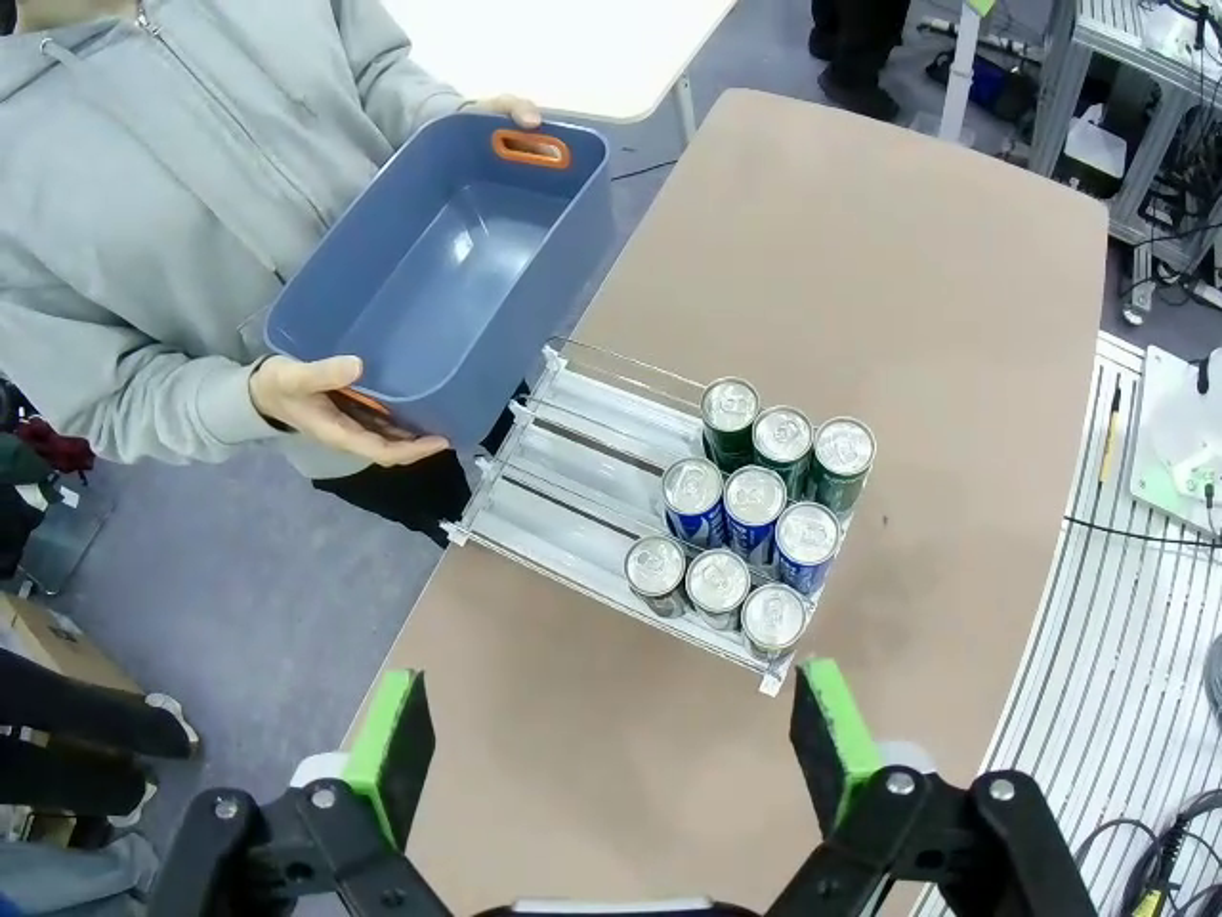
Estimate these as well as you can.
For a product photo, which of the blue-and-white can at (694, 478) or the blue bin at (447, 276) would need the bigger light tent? the blue bin
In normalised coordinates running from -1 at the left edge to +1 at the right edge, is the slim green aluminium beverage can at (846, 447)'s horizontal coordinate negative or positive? positive
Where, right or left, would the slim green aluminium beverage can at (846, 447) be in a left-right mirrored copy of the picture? left
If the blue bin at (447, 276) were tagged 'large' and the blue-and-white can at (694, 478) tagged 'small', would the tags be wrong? no
